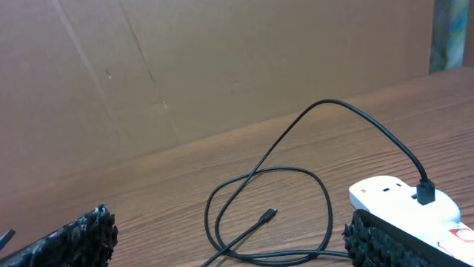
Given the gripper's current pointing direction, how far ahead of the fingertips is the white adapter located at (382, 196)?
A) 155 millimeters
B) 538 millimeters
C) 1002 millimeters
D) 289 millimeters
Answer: A) 155 millimeters
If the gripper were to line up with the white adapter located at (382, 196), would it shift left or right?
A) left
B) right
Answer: B) right
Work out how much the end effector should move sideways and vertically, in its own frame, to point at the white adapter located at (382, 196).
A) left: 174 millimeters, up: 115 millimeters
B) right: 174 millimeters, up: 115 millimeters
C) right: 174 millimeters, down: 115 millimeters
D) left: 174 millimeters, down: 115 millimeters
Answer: C) right: 174 millimeters, down: 115 millimeters
